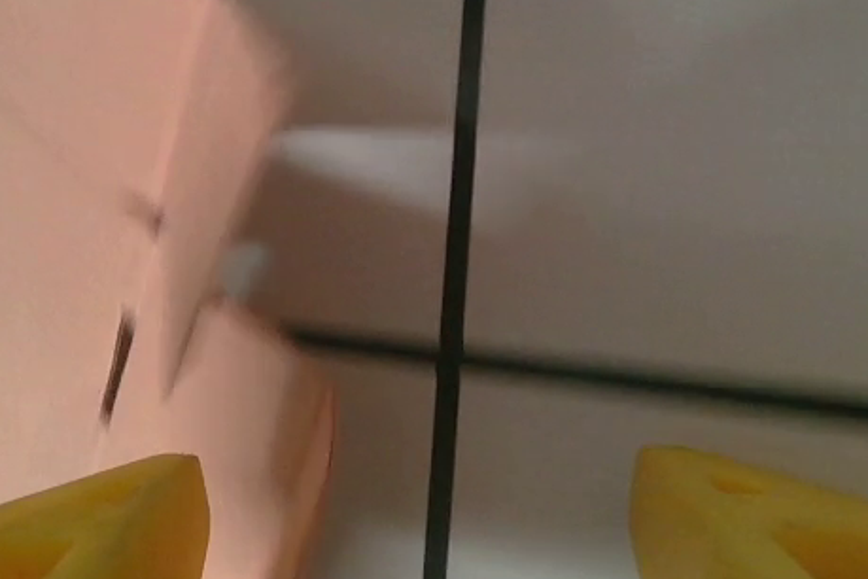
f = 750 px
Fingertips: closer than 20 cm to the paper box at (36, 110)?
yes

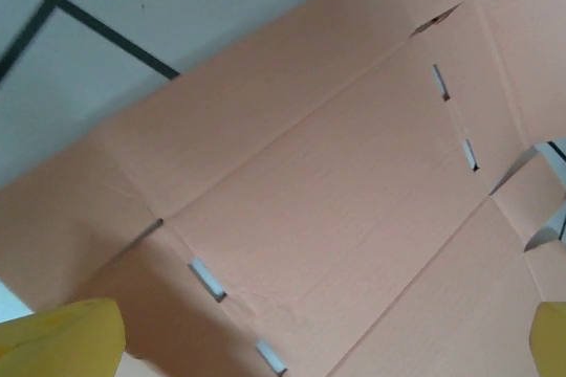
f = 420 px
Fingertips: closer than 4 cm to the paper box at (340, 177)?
no

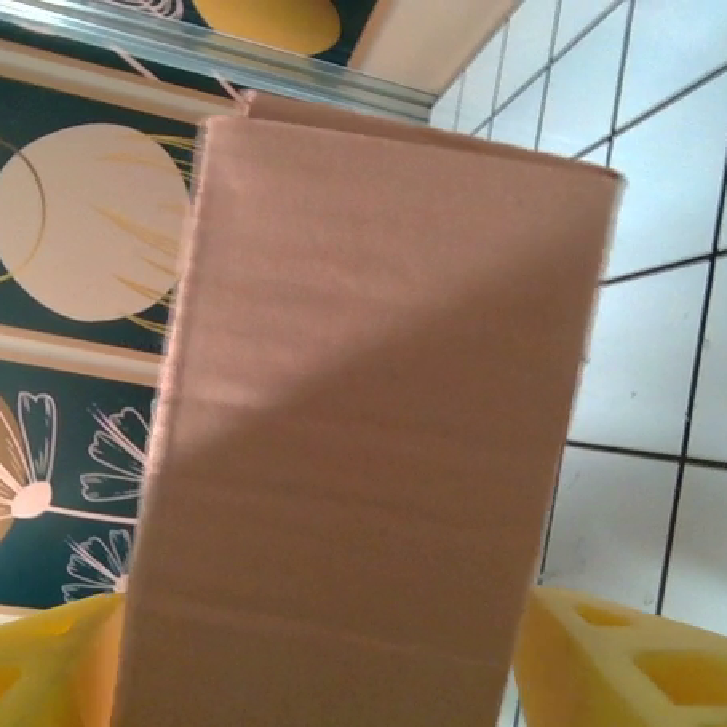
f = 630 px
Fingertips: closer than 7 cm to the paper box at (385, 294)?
yes

